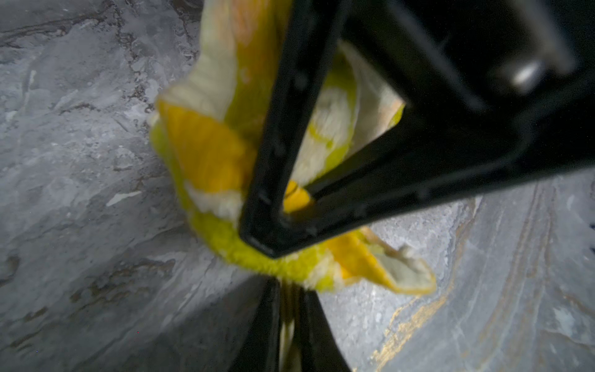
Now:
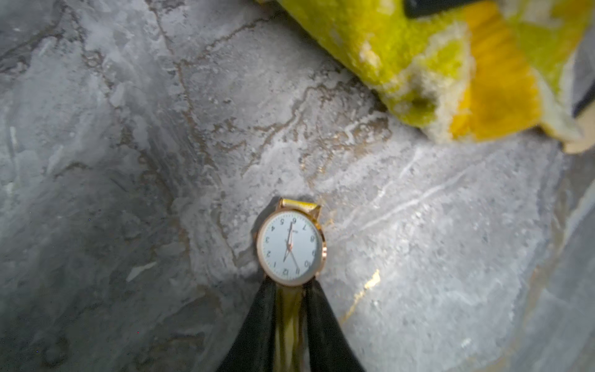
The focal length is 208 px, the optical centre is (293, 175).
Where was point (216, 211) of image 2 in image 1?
hidden
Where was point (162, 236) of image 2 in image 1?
[152, 170]
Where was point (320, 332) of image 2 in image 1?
on the gripper
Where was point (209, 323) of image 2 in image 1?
[182, 250]
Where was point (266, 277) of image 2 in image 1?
moved
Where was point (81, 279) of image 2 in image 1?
[58, 200]
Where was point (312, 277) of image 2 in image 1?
moved
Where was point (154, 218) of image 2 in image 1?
[148, 155]
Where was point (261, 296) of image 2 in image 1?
on the gripper
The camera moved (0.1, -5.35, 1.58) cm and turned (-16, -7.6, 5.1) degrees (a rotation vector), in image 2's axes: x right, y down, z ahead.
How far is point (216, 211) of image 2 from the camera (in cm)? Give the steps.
Same point in image 1: hidden, so can't triangulate
Depth by eye ~ 9.6 cm
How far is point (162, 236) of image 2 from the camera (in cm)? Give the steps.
Same point in image 1: (152, 170)
Lens distortion: small
Corrected for the turn = (152, 170) rotated by (16, 7.6, -5.1) degrees = (183, 124)
Shift in y = 124 - 236 = -112 px
Pixels from centre = 124 - 175 = -51 px
Depth = (focal length * move down - pixels from centre * move ahead) / shift = (208 * (-5.35) - (-51) * 1.58) / (-112) = (-1112.8 - (-80.58)) / (-112) = -1032.22 / (-112) = 9.2 cm
